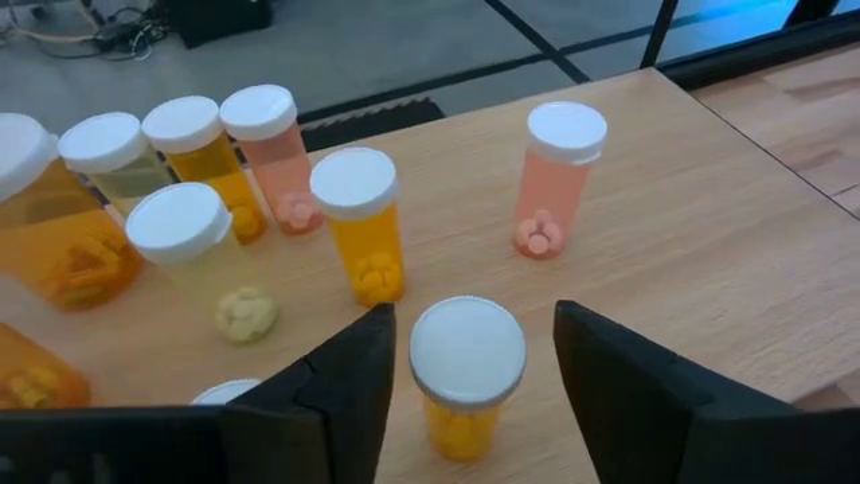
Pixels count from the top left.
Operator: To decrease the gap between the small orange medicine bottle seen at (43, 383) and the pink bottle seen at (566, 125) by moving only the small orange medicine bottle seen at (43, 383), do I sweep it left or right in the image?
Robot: right
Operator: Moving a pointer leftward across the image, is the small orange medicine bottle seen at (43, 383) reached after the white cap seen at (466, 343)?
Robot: yes
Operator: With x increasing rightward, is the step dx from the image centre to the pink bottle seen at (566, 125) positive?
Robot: yes
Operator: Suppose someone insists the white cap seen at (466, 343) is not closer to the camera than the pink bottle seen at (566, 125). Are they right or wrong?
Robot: wrong
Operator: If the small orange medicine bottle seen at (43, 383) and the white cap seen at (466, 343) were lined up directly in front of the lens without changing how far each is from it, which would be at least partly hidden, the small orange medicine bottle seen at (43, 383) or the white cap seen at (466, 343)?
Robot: the small orange medicine bottle
